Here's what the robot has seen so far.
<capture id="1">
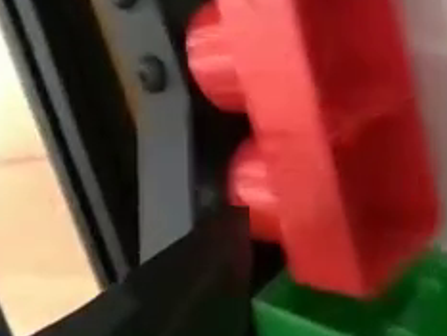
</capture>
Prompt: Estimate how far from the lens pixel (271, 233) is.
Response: ~138 mm.

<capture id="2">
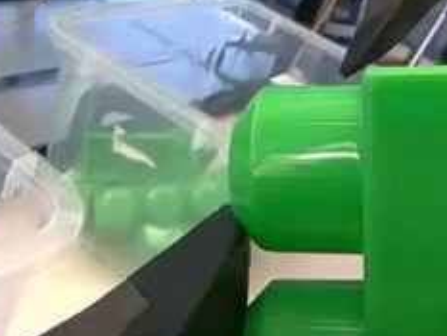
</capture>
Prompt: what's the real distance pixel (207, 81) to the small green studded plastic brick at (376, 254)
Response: ~553 mm.

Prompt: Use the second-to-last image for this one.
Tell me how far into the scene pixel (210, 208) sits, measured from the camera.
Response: ~148 mm.

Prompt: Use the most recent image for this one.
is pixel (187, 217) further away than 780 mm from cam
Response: No.

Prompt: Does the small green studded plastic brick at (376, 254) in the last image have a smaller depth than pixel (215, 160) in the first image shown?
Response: Yes.

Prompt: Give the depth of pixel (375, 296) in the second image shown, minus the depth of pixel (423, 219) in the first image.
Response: -52 mm.

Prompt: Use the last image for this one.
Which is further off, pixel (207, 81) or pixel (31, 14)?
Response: Pixel (31, 14).

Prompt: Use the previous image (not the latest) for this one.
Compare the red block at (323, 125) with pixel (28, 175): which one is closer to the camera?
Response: The red block at (323, 125).

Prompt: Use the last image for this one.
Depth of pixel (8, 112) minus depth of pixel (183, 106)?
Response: ~1826 mm.

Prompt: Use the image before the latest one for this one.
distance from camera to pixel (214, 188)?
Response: ~149 mm.

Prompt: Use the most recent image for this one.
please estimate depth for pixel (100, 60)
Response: ~374 mm.

